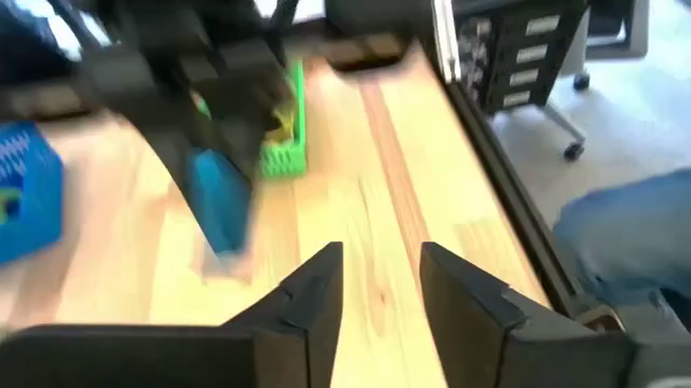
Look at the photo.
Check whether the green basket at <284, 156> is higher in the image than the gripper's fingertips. Yes.
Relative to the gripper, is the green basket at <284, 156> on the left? Yes
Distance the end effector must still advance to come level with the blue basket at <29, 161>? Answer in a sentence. Along the tool axis, the blue basket at <29, 161> sits beyond the tool tip by 25.6 cm.
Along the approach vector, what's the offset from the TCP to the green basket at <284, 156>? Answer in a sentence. The approach-axis offset between the TCP and the green basket at <284, 156> is 23.2 cm.
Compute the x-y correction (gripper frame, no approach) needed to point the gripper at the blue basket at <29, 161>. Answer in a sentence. To center the blue basket at <29, 161> on the tool axis, the gripper moves 34.5 cm to the left and 3.3 cm down.
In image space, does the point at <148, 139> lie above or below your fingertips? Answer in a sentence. In the photo, the point at <148, 139> is above the fingertips.
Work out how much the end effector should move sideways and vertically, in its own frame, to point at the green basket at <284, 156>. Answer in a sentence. To line the gripper up with the green basket at <284, 156> in its own frame, it should move 7.3 cm to the left and 2.3 cm down.
